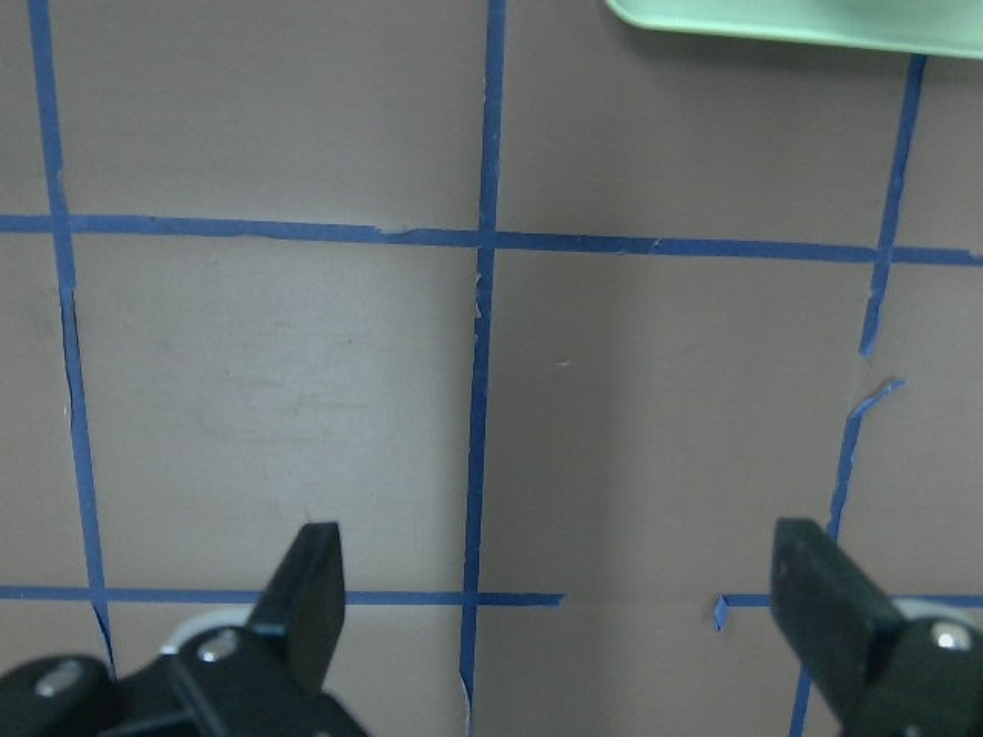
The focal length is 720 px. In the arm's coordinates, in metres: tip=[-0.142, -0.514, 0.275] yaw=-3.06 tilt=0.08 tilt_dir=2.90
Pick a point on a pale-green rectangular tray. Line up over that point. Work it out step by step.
Pale-green rectangular tray: at (923, 26)
Going straight down, the gripper lands at: (499, 325)
Error right in the image ≈ 0.240 m
Error up in the image ≈ 0.162 m
Image right, in the arm's axes = (cos(yaw), sin(yaw)) = (cos(-3.06), sin(-3.06)) = (-0.997, -0.082)
Image up, in the arm's axes = (-sin(yaw), cos(yaw)) = (0.082, -0.997)
Move = error right × image right + error up × image up = 0.240 × (-0.997, -0.082) + 0.162 × (0.082, -0.997) = (-0.226, -0.181) m
Goal = tip + move = (-0.142, -0.514) + (-0.226, -0.181) = (-0.368, -0.695) m
Length of the move = √((-0.226)² + (-0.181)²) = 0.290 m
Lined up before moving (within 0.02 m)? 0.290 ≥ 0.02, so no
